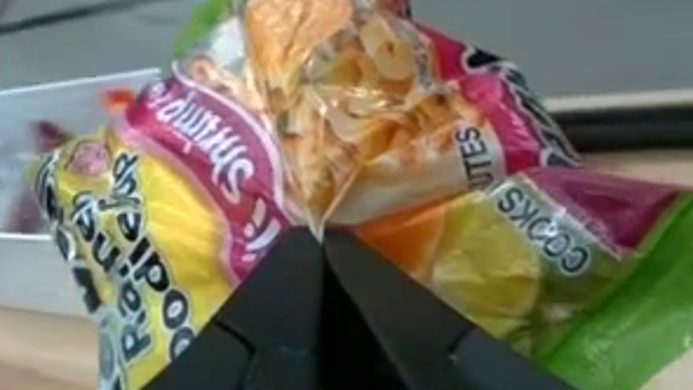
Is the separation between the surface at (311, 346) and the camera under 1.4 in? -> no
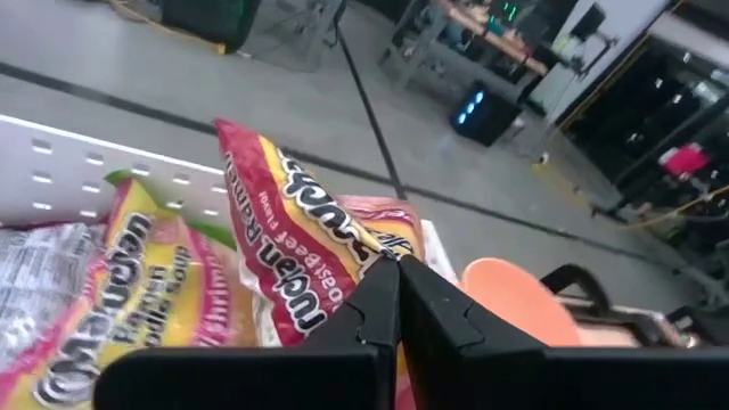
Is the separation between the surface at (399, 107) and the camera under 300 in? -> yes
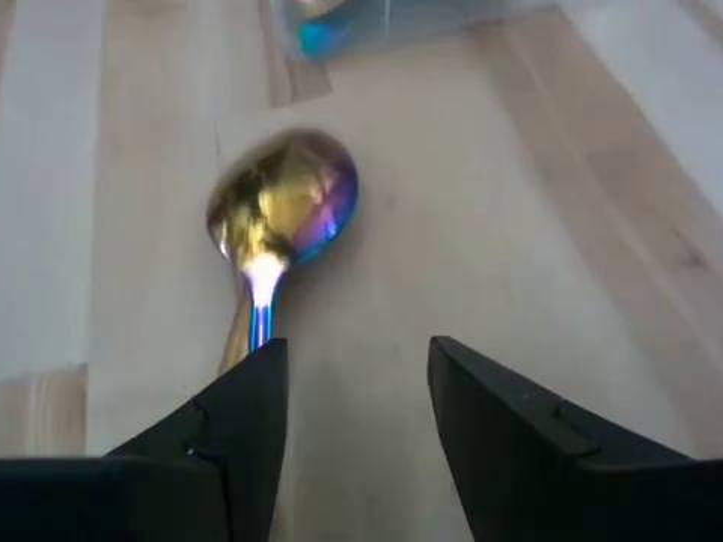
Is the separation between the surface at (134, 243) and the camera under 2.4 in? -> no
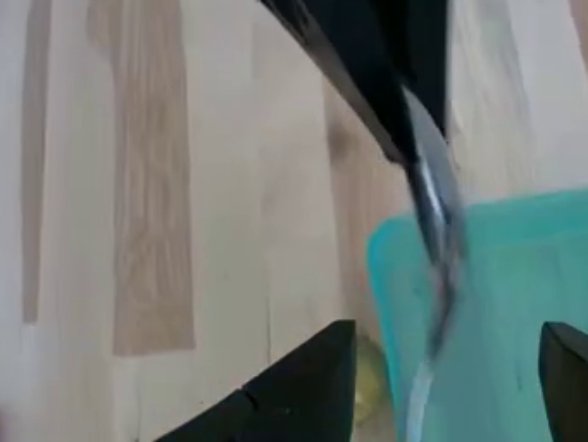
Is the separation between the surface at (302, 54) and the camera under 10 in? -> no
